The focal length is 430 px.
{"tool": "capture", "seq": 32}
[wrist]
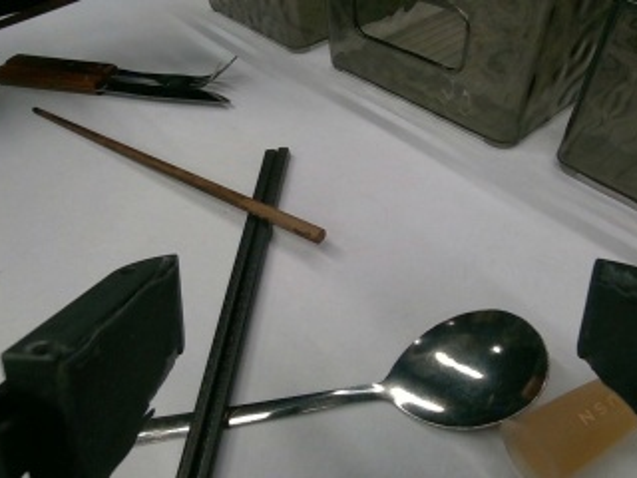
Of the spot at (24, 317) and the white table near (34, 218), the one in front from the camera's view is the spot at (24, 317).
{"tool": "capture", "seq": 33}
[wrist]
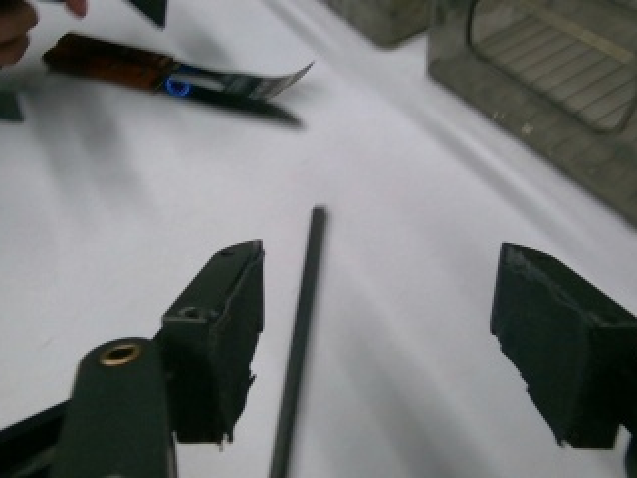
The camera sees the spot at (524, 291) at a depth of 8.6 centimeters.
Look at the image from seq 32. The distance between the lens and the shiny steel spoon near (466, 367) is 13.1 centimeters.
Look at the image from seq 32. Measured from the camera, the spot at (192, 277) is 19.1 centimeters away.
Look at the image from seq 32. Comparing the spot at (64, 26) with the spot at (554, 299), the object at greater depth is the spot at (64, 26).
